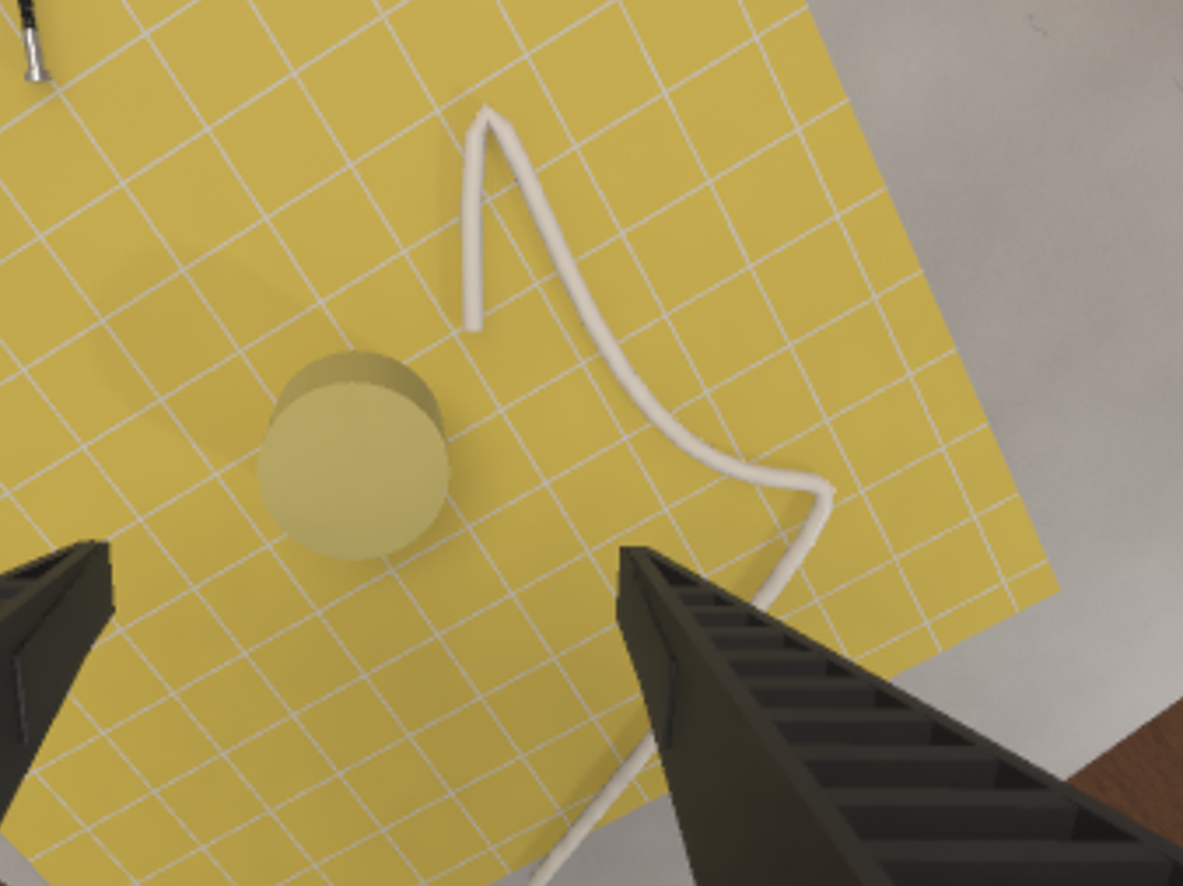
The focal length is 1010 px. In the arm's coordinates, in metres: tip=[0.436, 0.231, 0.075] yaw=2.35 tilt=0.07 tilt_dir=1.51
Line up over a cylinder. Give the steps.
Cylinder: at (355, 457)
Spot straight below the gripper: (371, 461)
Offset right in the picture ~ -0.003 m
Offset up in the picture ~ 0.001 m
Picture right, in the arm's axes = (cos(yaw), sin(yaw)) = (cos(2.35), sin(2.35)) = (-0.703, 0.711)
Picture up, in the arm's axes = (-sin(yaw), cos(yaw)) = (-0.711, -0.703)
Move = offset right * picture right + offset up * picture up = -0.003 * (-0.703, 0.711) + 0.001 * (-0.711, -0.703) = (0.001, -0.003) m
New position = tip + move = (0.436, 0.231) + (0.001, -0.003) = (0.437, 0.228) m
Length of the move = sqrt(0.001**2 + (-0.003)**2) = 0.003 m
Lined up to begin with (within 0.02 m)? 0.003 < 0.02, so yes
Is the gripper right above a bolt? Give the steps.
Bolt: at (29, 33)
Spot straight below the gripper: (371, 461)
Offset right in the picture ~ -0.061 m
Offset up in the picture ~ 0.077 m
Picture right, in the arm's axes = (cos(yaw), sin(yaw)) = (cos(2.35), sin(2.35)) = (-0.703, 0.711)
Picture up, in the arm's axes = (-sin(yaw), cos(yaw)) = (-0.711, -0.703)
Move = offset right * picture right + offset up * picture up = -0.061 * (-0.703, 0.711) + 0.077 * (-0.711, -0.703) = (-0.012, -0.098) m
New position = tip + move = (0.436, 0.231) + (-0.012, -0.098) = (0.424, 0.133) m
Length of the move = sqrt((-0.012)**2 + (-0.098)**2) = 0.099 m
Lined up (within 0.02 m)? 0.099 >= 0.02, so no
